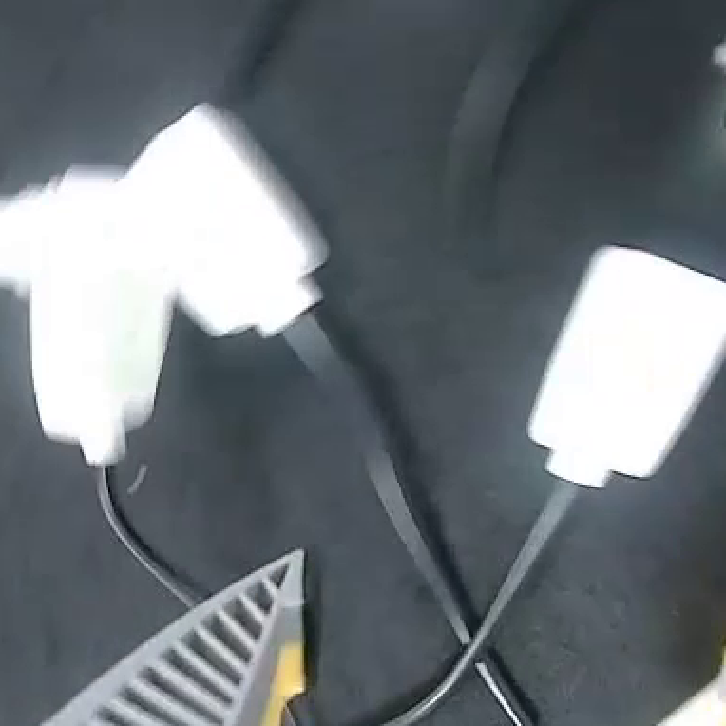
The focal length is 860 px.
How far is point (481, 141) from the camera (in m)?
0.219
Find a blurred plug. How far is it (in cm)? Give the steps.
Pixel: (120, 282)
Edges: (31, 341), (269, 164)
Size in the image = √((269 − 31)² + (341 − 164)²) = 297 px
True size ≈ 8.0 cm
Depth = focal length × true size / size in the image = 860 × 8.0 / 297 = 23.2 cm
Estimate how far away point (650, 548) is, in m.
0.228
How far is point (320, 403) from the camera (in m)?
0.245
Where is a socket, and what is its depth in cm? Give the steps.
Pixel: (637, 363)
Edges: (585, 483), (679, 264)
Size in the image = √((679 − 585)² + (483 − 264)²) = 238 px
True size ≈ 5.9 cm
Depth = focal length × true size / size in the image = 860 × 5.9 / 238 = 21.3 cm
